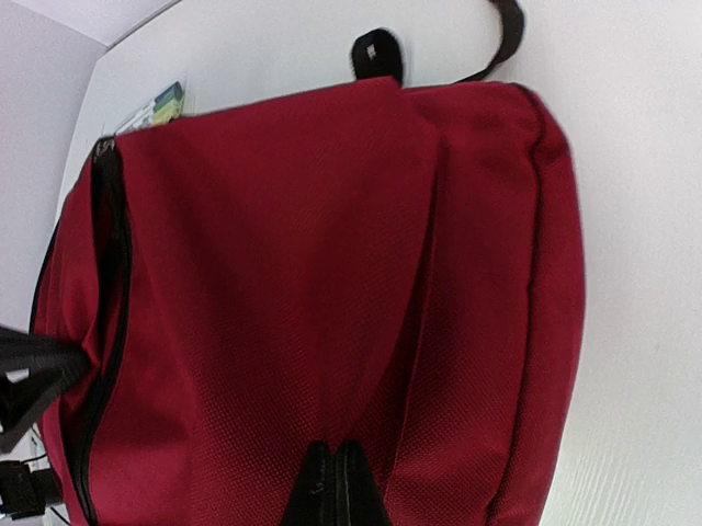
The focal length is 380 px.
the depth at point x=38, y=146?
~51.3 centimeters
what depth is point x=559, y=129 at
~18.4 centimeters
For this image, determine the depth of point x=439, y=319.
~15.0 centimeters
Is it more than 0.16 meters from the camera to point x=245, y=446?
no
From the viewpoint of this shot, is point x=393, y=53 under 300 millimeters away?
yes
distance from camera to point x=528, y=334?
~16.3 centimeters
